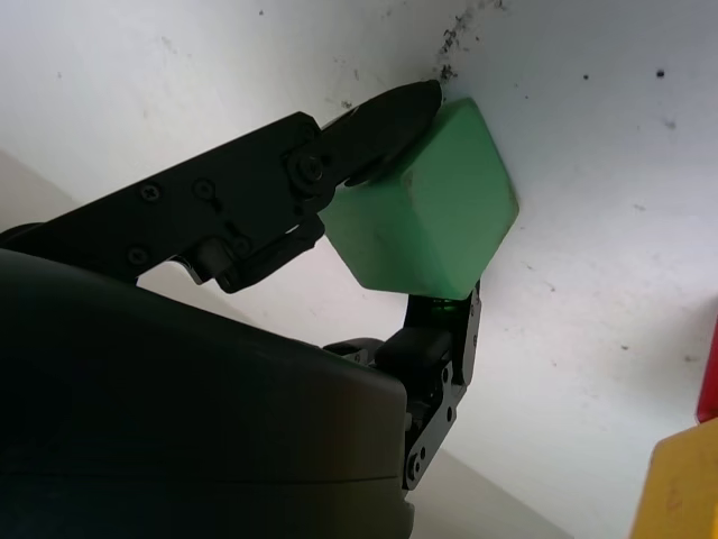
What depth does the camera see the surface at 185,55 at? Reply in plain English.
As far as I can tell, the surface at 185,55 is 20.6cm from the camera.
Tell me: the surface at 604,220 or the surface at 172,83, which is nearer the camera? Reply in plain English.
Of the surface at 172,83 and the surface at 604,220, the one nearer the lens is the surface at 604,220.
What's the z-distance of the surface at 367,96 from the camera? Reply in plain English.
From the viewpoint of this photo, the surface at 367,96 is 16.6cm away.
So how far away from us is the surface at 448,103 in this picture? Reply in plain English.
The surface at 448,103 is at a depth of 14.5cm.
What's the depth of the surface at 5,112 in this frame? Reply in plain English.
From the viewpoint of this photo, the surface at 5,112 is 45.2cm away.
